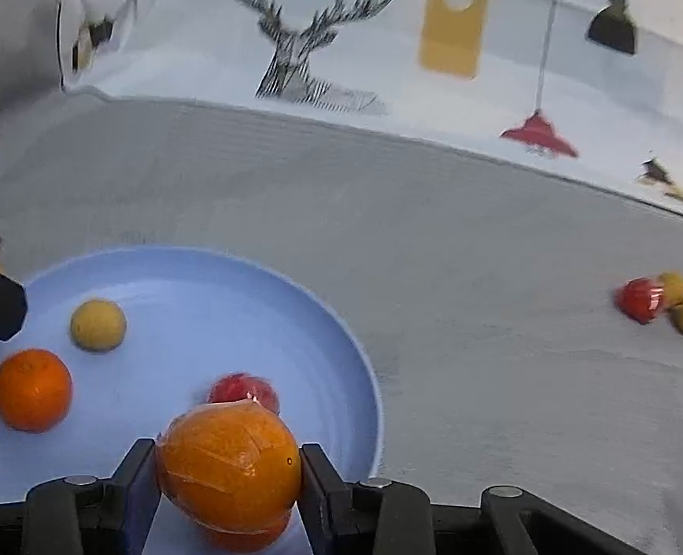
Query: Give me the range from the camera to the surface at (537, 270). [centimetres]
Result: 39.2
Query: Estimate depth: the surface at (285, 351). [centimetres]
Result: 28.8
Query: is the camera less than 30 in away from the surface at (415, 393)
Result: yes
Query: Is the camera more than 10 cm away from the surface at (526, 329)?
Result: yes
